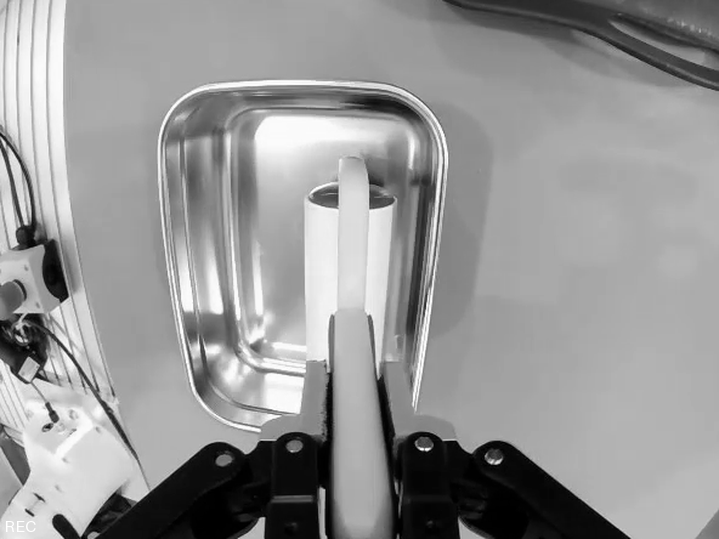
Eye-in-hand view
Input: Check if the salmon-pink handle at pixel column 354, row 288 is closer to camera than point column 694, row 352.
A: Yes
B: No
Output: A: Yes
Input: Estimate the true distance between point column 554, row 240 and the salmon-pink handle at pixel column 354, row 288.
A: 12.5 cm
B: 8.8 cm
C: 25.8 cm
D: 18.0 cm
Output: A: 12.5 cm
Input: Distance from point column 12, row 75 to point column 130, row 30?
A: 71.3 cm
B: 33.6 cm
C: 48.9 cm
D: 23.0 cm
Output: B: 33.6 cm
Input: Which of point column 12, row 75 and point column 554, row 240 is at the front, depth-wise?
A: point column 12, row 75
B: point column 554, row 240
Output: B: point column 554, row 240
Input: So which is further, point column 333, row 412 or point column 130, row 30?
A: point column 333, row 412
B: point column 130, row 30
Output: B: point column 130, row 30
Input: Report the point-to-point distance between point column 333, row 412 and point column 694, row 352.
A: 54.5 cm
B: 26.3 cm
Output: B: 26.3 cm
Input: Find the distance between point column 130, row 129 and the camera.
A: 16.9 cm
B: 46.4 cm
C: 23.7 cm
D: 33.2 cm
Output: C: 23.7 cm
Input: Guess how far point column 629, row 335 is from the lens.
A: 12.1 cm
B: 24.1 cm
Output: B: 24.1 cm
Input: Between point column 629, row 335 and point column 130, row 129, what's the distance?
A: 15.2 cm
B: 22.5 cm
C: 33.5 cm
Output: C: 33.5 cm
